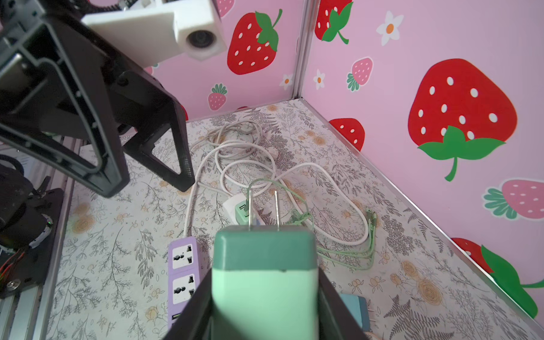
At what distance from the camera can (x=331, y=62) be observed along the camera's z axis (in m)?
0.649

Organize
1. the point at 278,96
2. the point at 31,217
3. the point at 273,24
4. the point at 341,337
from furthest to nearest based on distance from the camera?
the point at 278,96, the point at 273,24, the point at 31,217, the point at 341,337

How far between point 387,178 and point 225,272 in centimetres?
61.2

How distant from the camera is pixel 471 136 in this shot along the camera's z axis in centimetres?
39.5

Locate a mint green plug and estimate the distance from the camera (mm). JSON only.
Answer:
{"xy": [265, 270], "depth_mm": 73}

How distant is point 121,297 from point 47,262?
0.152 m

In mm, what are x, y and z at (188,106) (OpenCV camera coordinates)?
(-285, -202, 674)

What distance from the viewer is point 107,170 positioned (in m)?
0.098

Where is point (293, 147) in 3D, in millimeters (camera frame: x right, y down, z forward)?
(62, -64, 605)

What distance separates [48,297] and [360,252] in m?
0.549

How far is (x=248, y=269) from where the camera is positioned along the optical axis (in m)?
0.073

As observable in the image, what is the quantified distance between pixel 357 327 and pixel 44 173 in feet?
2.308

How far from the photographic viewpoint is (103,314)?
1.029ft

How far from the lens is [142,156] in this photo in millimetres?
162

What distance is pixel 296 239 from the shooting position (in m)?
0.075

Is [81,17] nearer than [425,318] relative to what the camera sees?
Yes

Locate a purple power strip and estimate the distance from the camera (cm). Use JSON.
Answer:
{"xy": [183, 263], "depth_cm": 34.3}

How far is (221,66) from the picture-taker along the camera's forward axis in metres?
0.640

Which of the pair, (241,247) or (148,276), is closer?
(241,247)
